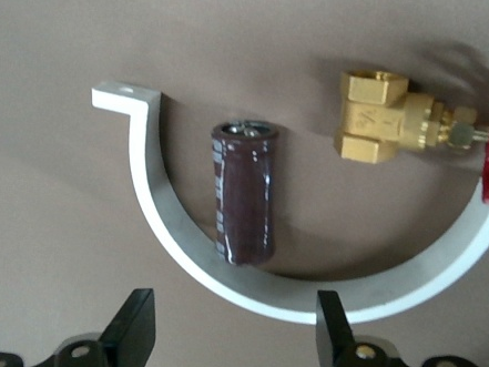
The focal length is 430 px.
If the photo were rotated 180 degrees, which side of the white curved bracket would the electrolytic capacitor be on, right or left?

left

Turned upside down by a half turn, would the image show the white curved bracket in its left half?

no

